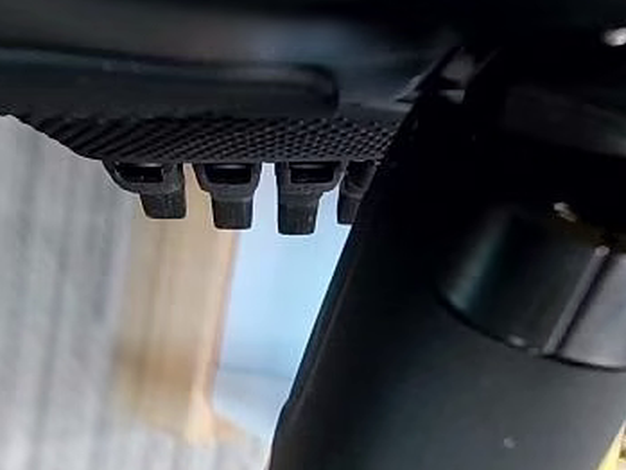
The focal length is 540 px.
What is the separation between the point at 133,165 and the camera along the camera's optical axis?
0.456 ft

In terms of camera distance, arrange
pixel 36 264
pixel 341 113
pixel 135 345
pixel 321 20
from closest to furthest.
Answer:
pixel 321 20 → pixel 341 113 → pixel 36 264 → pixel 135 345

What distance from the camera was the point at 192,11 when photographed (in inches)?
2.06

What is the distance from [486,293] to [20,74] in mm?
56

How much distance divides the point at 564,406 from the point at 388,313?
0.070 feet

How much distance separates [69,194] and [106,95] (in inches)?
31.22

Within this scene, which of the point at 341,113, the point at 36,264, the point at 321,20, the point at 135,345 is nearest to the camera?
the point at 321,20

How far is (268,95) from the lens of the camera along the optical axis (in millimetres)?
65

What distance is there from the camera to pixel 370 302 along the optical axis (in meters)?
0.065

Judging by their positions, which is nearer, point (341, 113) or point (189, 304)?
point (341, 113)

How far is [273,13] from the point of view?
52 millimetres

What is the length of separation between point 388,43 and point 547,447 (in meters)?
0.048

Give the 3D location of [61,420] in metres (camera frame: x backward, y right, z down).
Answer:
(-0.817, -0.392, 0.291)

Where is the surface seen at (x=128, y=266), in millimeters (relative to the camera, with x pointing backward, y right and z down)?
(-856, -295, 50)

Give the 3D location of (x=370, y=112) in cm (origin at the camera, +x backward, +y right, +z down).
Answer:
(-7.8, 0.8, -1.7)

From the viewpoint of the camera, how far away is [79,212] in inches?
31.60

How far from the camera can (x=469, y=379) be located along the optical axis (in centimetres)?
6.1

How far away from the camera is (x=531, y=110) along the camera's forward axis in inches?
2.28

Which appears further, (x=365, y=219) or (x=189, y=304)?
(x=189, y=304)

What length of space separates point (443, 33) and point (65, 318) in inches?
33.56

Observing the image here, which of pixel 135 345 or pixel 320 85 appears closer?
pixel 320 85

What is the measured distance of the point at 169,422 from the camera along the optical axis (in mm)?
788

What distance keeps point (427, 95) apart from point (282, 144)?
0.040 metres
